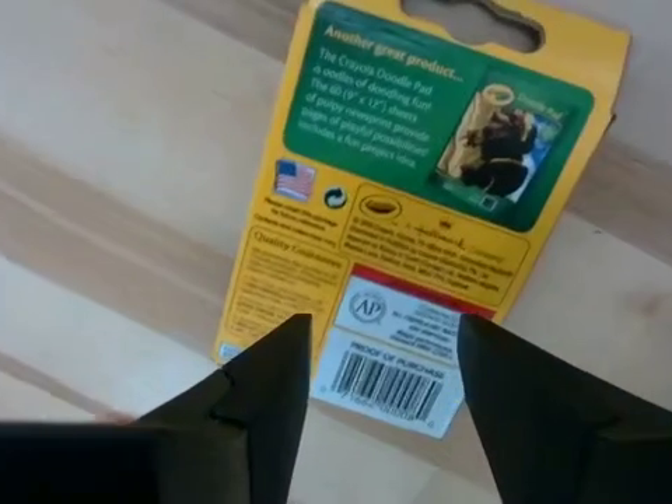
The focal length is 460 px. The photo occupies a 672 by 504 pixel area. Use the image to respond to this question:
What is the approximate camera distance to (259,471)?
0.215 feet

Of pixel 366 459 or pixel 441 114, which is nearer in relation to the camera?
pixel 441 114

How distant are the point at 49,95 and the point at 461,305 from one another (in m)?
0.123

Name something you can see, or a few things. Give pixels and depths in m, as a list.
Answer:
- flat yellow-and-green packet (426,168): 0.106 m

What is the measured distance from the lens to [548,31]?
0.316 feet

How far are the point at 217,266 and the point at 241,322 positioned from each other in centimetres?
1.9

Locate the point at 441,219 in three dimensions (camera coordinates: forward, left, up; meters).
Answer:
(0.109, -0.025, 0.008)

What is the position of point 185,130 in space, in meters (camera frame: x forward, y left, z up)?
(0.121, 0.040, 0.032)

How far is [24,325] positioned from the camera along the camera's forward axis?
0.152 metres

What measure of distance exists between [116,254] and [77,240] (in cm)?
1.3

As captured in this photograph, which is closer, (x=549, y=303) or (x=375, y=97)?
(x=375, y=97)

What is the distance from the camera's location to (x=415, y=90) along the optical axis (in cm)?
10.0

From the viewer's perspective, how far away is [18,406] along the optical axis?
166mm

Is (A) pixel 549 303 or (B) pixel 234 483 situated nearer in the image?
(B) pixel 234 483

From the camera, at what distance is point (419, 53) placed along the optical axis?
0.322ft

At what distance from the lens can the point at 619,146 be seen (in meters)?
0.108

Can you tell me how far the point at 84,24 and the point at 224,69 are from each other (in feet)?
0.123

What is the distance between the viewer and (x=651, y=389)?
129 mm
